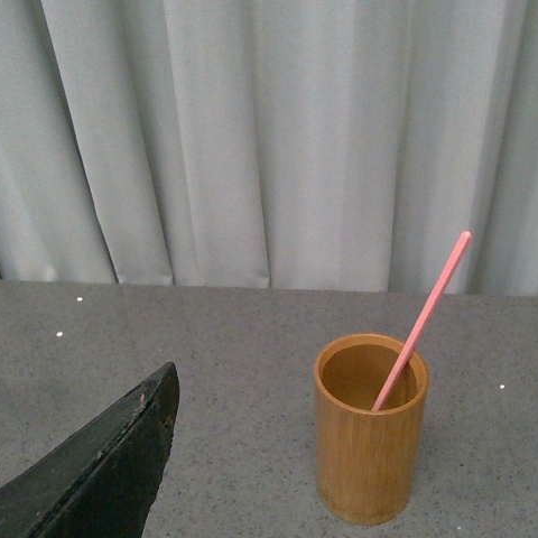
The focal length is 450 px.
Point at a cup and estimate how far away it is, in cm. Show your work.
Location: (367, 448)
Edge pixels: (316, 429), (420, 429)
Size in pixels = 420 − 316 = 104 px
Real size ≈ 7.4 cm
Distance = focal length × real size ÷ size in pixels = 450 × 7.4 ÷ 104 = 32.0 cm
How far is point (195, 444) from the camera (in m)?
0.41
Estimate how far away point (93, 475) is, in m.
0.07
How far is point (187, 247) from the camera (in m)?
0.63
